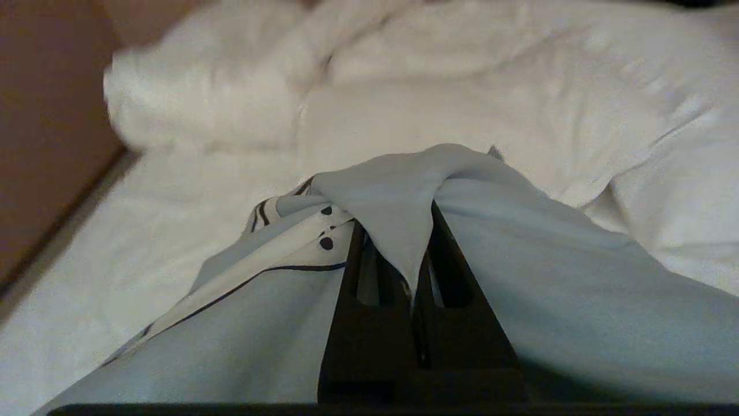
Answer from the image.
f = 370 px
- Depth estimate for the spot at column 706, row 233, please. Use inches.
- That's 24.0 inches.
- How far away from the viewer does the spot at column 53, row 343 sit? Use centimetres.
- I'd say 56.7 centimetres.
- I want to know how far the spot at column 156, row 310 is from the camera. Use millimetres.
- It's 608 millimetres away.
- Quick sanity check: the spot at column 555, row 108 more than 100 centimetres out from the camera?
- no
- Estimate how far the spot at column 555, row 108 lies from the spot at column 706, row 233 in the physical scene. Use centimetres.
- Estimated: 32.6 centimetres.
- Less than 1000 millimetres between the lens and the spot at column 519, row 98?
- yes
